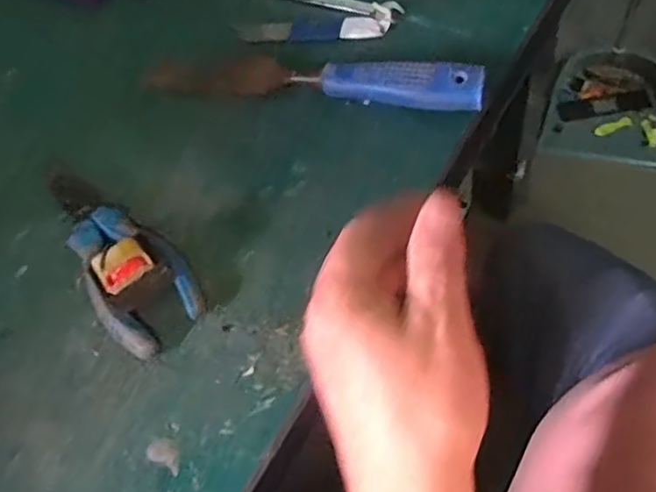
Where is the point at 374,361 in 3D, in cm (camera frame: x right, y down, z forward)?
(1.7, 4.0, 22.1)

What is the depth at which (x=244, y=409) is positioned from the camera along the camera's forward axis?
0.351m

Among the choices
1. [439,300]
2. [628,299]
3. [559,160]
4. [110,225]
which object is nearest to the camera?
[439,300]

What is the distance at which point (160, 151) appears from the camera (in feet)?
1.408

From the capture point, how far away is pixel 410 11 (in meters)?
0.450

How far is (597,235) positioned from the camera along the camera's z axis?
119.5 cm

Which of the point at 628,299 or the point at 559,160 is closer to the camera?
the point at 628,299

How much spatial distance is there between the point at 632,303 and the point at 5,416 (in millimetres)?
482

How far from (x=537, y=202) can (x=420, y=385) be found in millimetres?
1104

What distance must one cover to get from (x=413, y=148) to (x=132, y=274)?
0.180m

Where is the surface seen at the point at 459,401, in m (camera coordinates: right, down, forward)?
(0.046, 0.053, 0.218)

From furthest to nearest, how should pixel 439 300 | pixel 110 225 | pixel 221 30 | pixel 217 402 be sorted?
pixel 221 30 → pixel 110 225 → pixel 217 402 → pixel 439 300

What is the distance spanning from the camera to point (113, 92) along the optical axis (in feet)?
1.478

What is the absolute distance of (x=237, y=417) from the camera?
350 millimetres

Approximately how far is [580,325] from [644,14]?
3.040 ft

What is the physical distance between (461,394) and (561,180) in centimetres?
113.5

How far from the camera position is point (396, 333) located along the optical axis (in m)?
0.226

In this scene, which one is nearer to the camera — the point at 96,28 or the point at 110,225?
the point at 110,225

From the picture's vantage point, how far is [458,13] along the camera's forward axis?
43.9 cm

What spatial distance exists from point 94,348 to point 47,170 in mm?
123

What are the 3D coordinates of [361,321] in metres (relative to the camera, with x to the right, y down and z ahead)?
(0.013, 0.027, 0.229)

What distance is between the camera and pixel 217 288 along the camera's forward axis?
0.382 meters

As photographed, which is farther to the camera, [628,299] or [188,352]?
[628,299]
